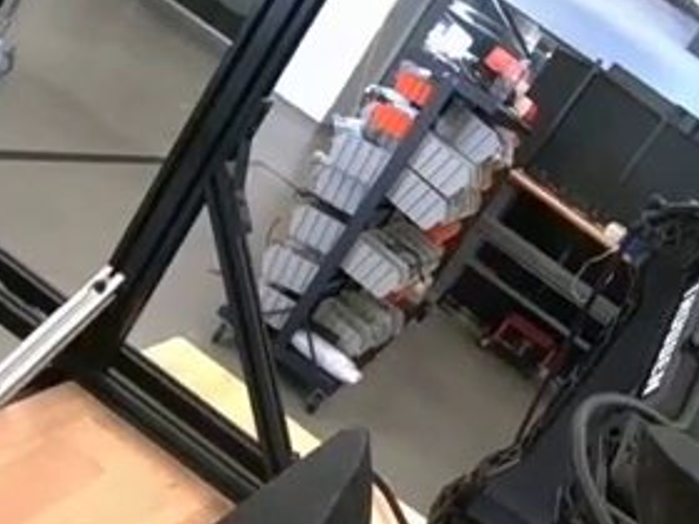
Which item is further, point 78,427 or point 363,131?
point 363,131

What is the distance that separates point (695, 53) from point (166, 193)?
449.9 cm

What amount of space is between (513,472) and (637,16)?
4.54m

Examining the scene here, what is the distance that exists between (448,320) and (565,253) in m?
0.75

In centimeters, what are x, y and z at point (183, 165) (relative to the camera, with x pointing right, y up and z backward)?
(-12.5, 7.2, -64.5)

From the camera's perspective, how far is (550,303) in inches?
155.74

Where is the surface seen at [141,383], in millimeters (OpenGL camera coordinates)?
(-181, -108, -729)

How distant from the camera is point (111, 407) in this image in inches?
27.32

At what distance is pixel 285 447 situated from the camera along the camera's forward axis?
2.177ft

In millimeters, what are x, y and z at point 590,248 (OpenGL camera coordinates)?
(1154, 63, -3827)

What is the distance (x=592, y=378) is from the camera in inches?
22.58

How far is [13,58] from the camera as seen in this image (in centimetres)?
418.1

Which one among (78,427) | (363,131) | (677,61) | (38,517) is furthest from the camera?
(677,61)

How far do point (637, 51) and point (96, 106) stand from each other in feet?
9.62

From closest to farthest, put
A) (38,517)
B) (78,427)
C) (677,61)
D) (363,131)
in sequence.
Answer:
(38,517), (78,427), (363,131), (677,61)

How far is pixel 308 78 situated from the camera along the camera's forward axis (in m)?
5.03

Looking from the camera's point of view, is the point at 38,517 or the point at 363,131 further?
the point at 363,131

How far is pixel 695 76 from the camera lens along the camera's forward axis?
4457 mm

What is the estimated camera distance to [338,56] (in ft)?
16.34

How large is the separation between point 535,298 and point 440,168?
1560 mm

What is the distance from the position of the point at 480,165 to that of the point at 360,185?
15.89 inches

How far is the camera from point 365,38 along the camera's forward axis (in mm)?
4927

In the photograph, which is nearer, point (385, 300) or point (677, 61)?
point (385, 300)
